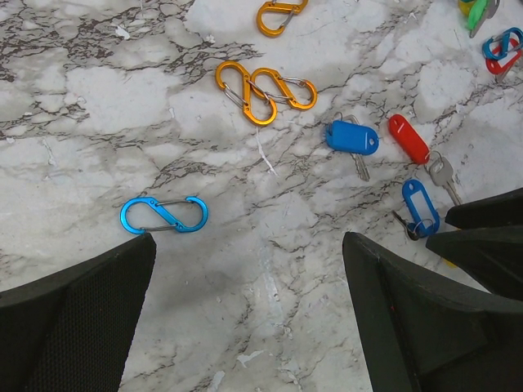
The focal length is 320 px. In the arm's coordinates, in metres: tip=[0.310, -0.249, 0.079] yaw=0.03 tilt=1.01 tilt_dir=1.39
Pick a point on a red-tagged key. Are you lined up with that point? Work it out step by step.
Red-tagged key: pixel (405, 135)
Where the gripper would land, going straight down: (221, 238)
Error right in the image ≈ 0.149 m
Error up in the image ≈ 0.082 m
Image right, in the arm's axes = (cos(yaw), sin(yaw)) = (cos(0.03), sin(0.03)) = (1.000, 0.030)
Image up, in the arm's axes = (-sin(yaw), cos(yaw)) = (-0.030, 1.000)
Move = error right × image right + error up × image up = 0.149 × (1.000, 0.030) + 0.082 × (-0.030, 1.000) = (0.147, 0.086) m
New position = tip + move = (0.310, -0.249) + (0.147, 0.086) = (0.457, -0.163) m
Length of the move = √(0.147² + 0.086²) = 0.170 m
Lined up (within 0.02 m)? 0.170 ≥ 0.02, so no
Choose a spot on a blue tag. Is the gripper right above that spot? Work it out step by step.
Blue tag: pixel (346, 136)
Where the gripper would land, going straight down: (221, 238)
Error right in the image ≈ 0.091 m
Error up in the image ≈ 0.074 m
Image right, in the arm's axes = (cos(yaw), sin(yaw)) = (cos(0.03), sin(0.03)) = (1.000, 0.030)
Image up, in the arm's axes = (-sin(yaw), cos(yaw)) = (-0.030, 1.000)
Move = error right × image right + error up × image up = 0.091 × (1.000, 0.030) + 0.074 × (-0.030, 1.000) = (0.089, 0.077) m
New position = tip + move = (0.310, -0.249) + (0.089, 0.077) = (0.399, -0.172) m
Length of the move = √(0.089² + 0.077²) = 0.118 m
Lined up (within 0.02 m)? 0.118 ≥ 0.02, so no
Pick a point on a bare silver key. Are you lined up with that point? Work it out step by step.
Bare silver key: pixel (440, 171)
Where the gripper would land, going straight down: (221, 238)
Error right in the image ≈ 0.188 m
Error up in the image ≈ 0.055 m
Image right, in the arm's axes = (cos(yaw), sin(yaw)) = (cos(0.03), sin(0.03)) = (1.000, 0.030)
Image up, in the arm's axes = (-sin(yaw), cos(yaw)) = (-0.030, 1.000)
Move = error right × image right + error up × image up = 0.188 × (1.000, 0.030) + 0.055 × (-0.030, 1.000) = (0.186, 0.061) m
New position = tip + move = (0.310, -0.249) + (0.186, 0.061) = (0.496, -0.188) m
Length of the move = √(0.186² + 0.061²) = 0.196 m
Lined up (within 0.02 m)? 0.196 ≥ 0.02, so no
